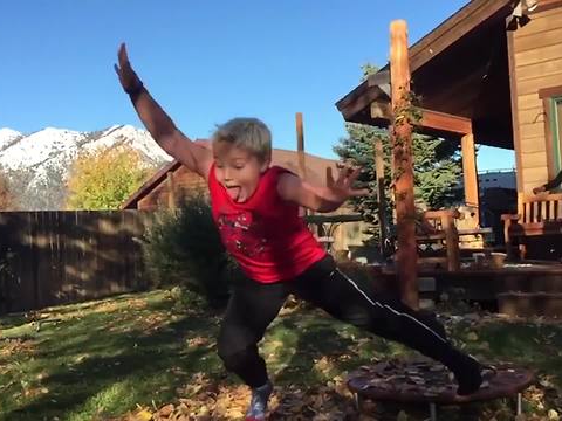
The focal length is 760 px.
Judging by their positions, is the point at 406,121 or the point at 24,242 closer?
the point at 406,121

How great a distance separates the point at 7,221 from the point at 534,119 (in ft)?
33.0

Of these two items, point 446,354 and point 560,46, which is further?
point 560,46

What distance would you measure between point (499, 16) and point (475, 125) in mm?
4321

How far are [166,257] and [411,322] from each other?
7187mm

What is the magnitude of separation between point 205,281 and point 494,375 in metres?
6.01

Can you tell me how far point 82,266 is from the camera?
648 inches

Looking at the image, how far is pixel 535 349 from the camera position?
6100mm

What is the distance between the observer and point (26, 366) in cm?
698

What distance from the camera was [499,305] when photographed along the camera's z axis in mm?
8028

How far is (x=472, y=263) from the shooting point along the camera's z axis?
31.3ft

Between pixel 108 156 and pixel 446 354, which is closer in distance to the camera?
pixel 446 354

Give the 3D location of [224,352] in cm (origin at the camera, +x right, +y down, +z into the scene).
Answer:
(-29, 72, 384)

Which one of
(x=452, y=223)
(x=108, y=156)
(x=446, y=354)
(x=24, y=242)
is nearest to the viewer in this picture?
(x=446, y=354)

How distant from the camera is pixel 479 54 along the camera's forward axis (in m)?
11.8

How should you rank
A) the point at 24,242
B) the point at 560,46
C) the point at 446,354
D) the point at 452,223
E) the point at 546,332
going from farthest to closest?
1. the point at 24,242
2. the point at 560,46
3. the point at 452,223
4. the point at 546,332
5. the point at 446,354

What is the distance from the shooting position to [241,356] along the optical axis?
383 cm

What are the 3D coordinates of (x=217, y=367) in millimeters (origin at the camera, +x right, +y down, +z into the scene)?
(-520, 1283, 6201)

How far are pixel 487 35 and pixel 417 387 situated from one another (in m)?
8.24

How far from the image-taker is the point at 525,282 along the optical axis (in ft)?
27.5

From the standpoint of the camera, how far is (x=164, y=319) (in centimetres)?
950

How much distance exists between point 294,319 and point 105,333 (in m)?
2.31

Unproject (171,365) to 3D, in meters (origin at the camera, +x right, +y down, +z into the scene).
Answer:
(-0.93, 1.32, 6.45)
